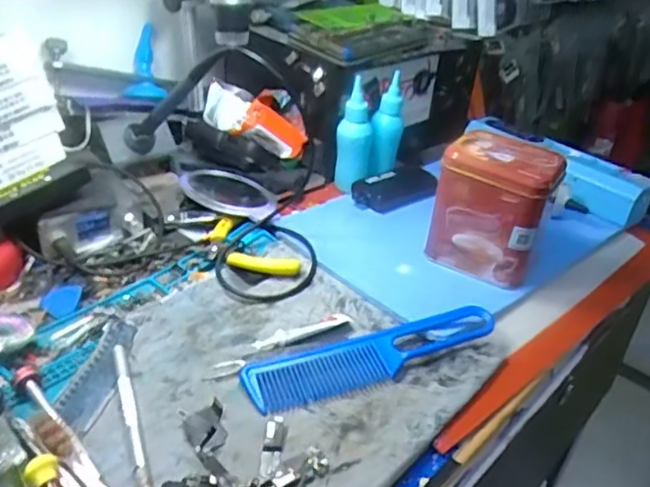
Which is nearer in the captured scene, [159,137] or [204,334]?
[204,334]

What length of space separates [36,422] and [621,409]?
1381 millimetres

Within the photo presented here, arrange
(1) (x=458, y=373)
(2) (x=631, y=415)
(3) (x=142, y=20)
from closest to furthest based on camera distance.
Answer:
(1) (x=458, y=373) → (3) (x=142, y=20) → (2) (x=631, y=415)

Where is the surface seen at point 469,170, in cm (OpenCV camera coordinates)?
(11.4, -5.8, 48.5)

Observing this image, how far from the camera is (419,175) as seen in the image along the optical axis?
0.644 meters

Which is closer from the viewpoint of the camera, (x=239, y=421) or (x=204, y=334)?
(x=239, y=421)

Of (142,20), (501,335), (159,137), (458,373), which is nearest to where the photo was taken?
(458,373)

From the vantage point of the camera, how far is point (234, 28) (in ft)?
1.991

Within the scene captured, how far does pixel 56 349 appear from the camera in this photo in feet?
1.377

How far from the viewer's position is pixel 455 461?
383 mm

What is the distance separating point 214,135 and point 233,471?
0.380 metres

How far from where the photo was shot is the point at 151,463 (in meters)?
0.351

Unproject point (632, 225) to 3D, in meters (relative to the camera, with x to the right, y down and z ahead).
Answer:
(0.318, -0.019, 0.640)

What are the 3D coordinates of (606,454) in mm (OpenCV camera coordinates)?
(644, 484, 1415)

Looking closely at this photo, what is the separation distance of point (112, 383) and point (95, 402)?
0.017m

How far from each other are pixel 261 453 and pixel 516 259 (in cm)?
26.6

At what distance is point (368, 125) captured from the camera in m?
0.621

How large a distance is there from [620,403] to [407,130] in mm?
1028

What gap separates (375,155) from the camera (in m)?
0.639

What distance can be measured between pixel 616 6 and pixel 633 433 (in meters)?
0.968

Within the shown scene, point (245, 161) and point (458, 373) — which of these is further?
point (245, 161)

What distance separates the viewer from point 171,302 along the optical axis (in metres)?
0.467

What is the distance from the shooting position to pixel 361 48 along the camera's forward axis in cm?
61.4
